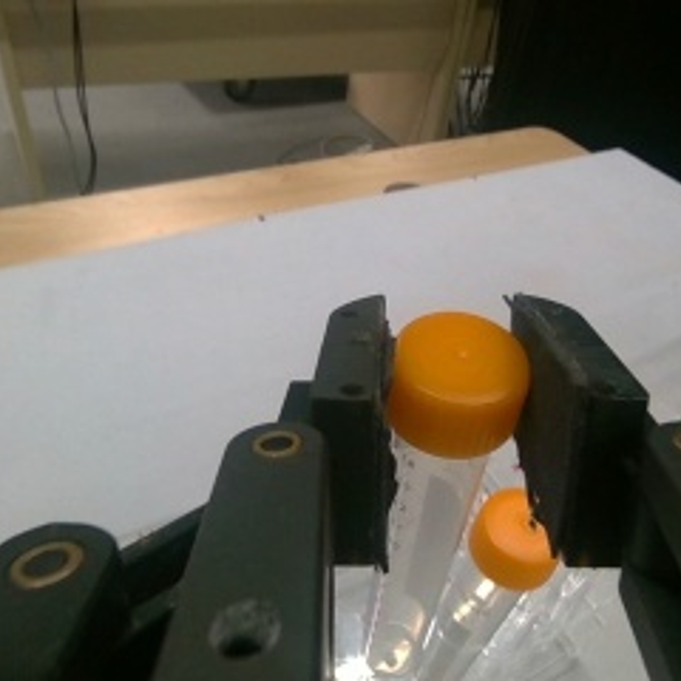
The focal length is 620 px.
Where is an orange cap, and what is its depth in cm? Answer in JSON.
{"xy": [509, 540], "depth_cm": 13.3}
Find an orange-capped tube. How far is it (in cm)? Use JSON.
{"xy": [458, 384], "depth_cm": 9.1}
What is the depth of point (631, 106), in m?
1.186
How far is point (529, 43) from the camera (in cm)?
140.5
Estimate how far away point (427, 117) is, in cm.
189.7
